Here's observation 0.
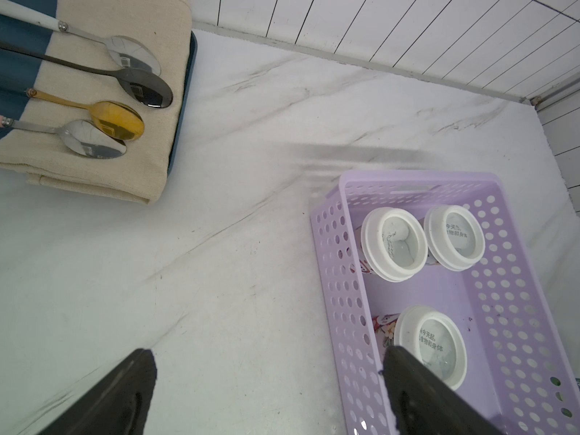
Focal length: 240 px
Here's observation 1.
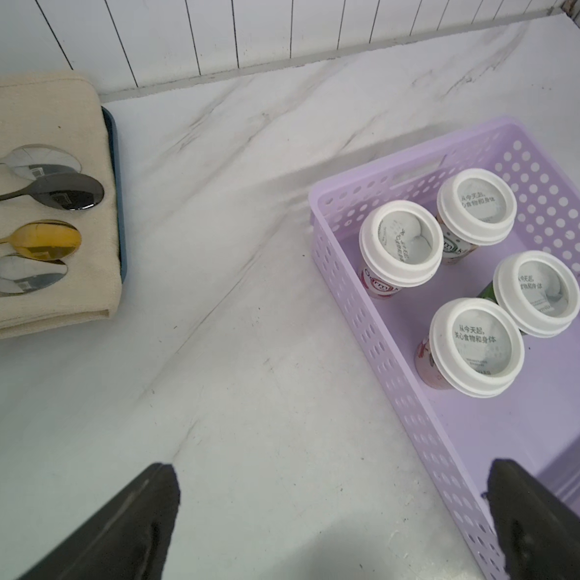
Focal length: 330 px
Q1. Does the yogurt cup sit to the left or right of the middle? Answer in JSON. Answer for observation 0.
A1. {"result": "right"}

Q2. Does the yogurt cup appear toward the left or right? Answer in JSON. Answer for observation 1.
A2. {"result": "right"}

